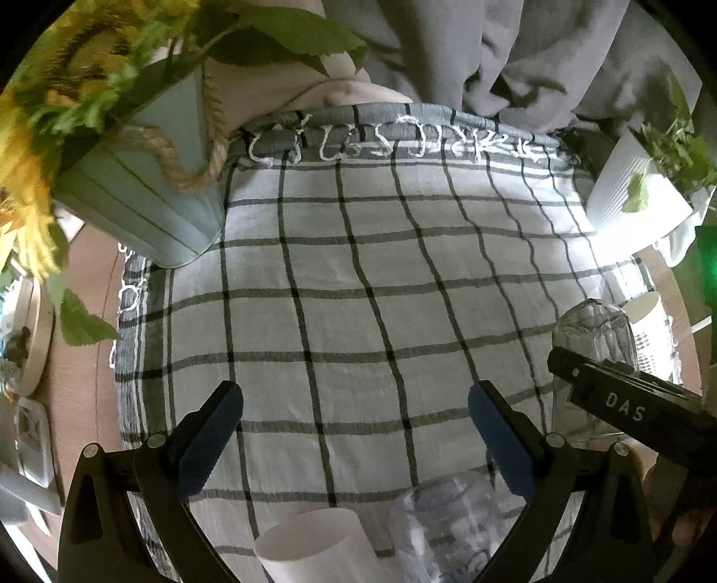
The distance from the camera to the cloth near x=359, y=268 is 23 cm.
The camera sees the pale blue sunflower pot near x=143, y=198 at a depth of 13 cm.
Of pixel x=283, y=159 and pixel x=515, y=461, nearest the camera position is pixel x=515, y=461.
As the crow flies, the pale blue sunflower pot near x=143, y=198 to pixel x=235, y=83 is 15 cm.
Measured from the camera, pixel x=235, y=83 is 18 cm away.
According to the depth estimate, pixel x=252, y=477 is 16 cm from the camera.
